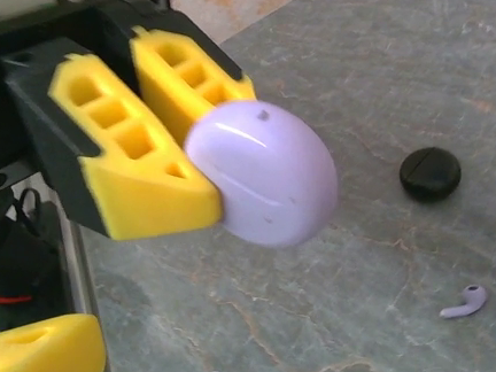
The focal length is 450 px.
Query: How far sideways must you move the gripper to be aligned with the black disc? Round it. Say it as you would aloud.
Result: Four inches right.
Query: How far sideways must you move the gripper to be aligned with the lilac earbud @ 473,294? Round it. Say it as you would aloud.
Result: Four inches right.
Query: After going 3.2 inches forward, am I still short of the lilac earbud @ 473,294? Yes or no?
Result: Yes.
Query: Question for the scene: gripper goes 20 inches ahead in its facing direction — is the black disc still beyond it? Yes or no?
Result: No.
